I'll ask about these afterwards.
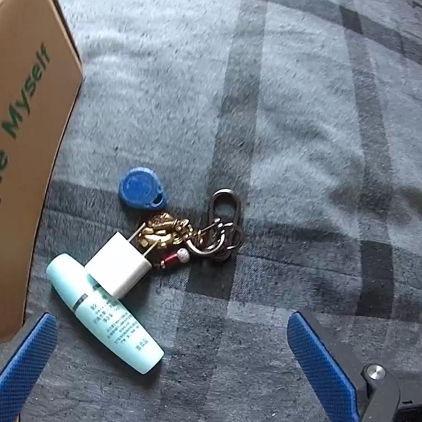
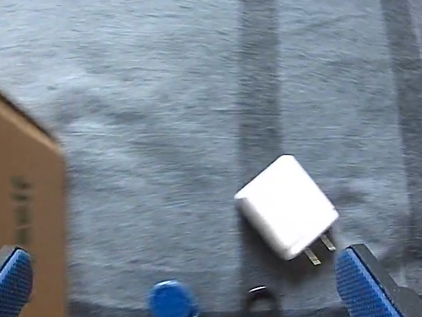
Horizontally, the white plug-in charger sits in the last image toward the right.
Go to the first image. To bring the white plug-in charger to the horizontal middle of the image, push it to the right.
